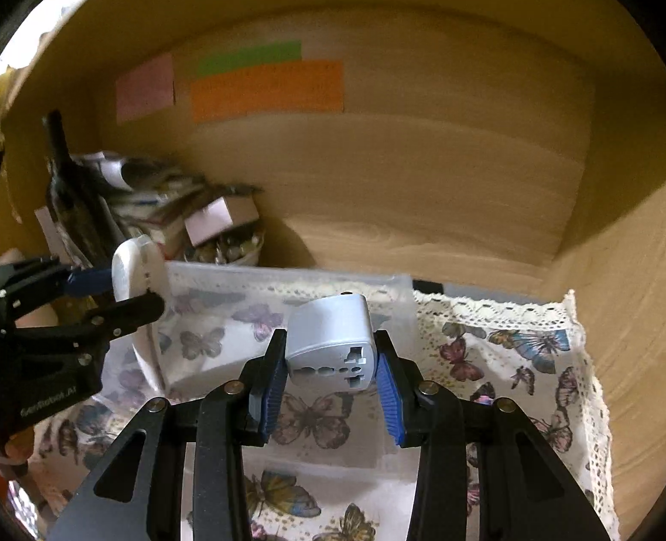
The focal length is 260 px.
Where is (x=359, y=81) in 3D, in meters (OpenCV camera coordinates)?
(0.029, -0.201, 0.228)

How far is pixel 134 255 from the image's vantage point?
13.1 centimetres

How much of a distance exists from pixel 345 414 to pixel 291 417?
0.147ft

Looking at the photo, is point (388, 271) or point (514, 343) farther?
point (388, 271)

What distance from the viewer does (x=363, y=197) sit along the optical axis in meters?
0.31

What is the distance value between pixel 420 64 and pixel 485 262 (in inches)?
10.36

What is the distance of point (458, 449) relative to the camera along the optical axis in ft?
0.17

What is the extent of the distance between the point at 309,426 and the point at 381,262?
0.24m

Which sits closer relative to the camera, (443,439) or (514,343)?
(443,439)

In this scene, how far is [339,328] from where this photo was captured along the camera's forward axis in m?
0.10

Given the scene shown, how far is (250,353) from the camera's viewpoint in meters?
0.24

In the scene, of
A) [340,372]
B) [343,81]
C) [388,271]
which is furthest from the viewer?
[388,271]

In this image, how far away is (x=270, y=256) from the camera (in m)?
0.39

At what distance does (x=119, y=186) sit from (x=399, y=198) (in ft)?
1.13

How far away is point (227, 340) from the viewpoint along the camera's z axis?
253 millimetres

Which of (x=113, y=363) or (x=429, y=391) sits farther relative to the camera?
(x=113, y=363)

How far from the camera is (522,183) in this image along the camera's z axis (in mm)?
246

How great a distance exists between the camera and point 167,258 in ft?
0.95

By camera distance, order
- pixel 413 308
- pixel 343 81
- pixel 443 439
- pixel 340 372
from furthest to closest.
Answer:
pixel 343 81, pixel 413 308, pixel 340 372, pixel 443 439

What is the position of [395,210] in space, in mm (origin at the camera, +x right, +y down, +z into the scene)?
(77, -74, 311)

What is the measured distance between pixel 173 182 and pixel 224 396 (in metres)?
0.33

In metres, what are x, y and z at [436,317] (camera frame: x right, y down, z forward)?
(0.117, 0.053, 0.279)

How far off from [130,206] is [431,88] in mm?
371
